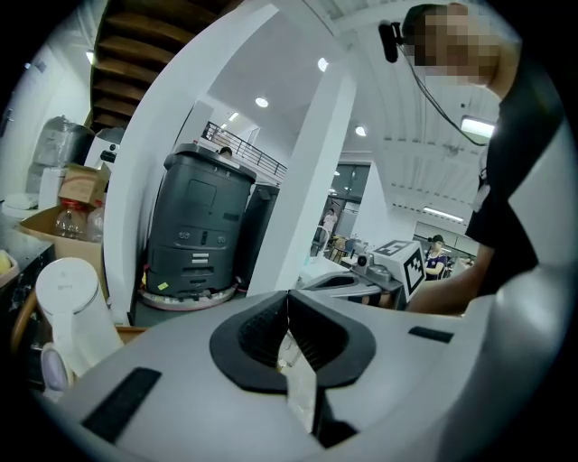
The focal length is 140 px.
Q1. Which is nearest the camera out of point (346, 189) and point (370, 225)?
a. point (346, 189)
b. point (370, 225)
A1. b

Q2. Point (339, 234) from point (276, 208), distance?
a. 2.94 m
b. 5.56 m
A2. b

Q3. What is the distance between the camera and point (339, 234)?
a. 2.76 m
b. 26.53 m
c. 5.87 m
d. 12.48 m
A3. c

